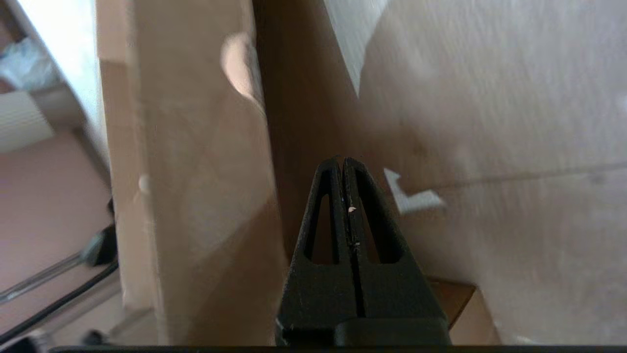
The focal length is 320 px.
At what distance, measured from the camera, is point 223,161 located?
13.8 centimetres

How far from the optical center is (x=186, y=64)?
0.442ft

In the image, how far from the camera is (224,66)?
0.144 meters

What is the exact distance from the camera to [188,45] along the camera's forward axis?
0.136 m
